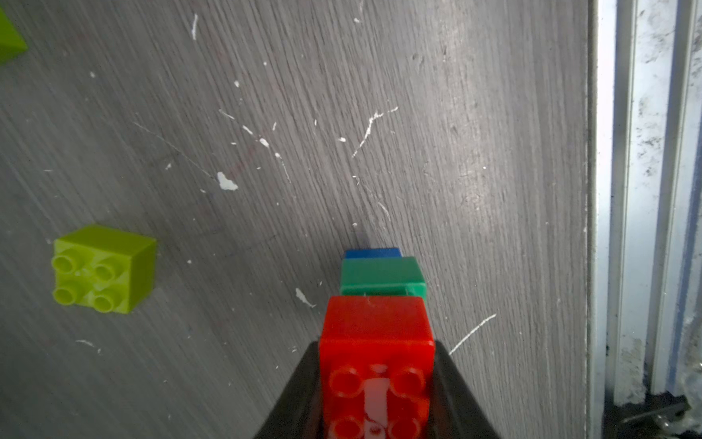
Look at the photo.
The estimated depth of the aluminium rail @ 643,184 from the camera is 14.2cm.
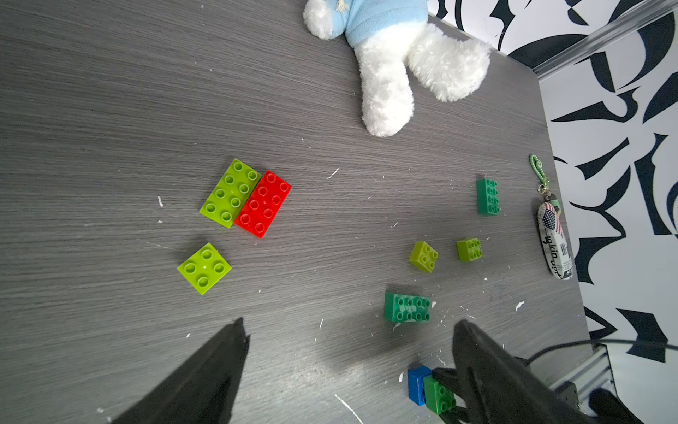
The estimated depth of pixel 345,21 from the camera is 32.0cm.
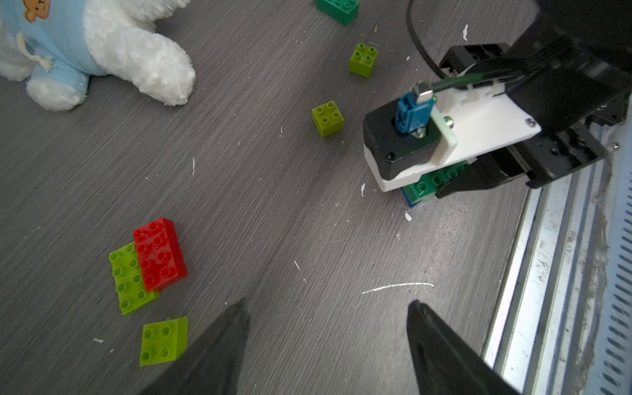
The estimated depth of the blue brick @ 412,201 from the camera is 22.4cm.
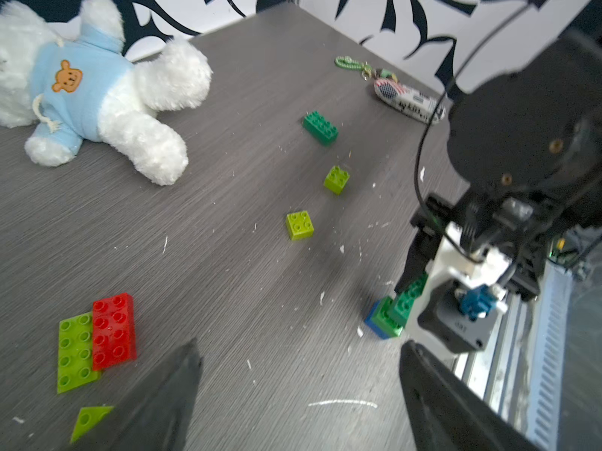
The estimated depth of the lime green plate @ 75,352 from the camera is 24.7cm.
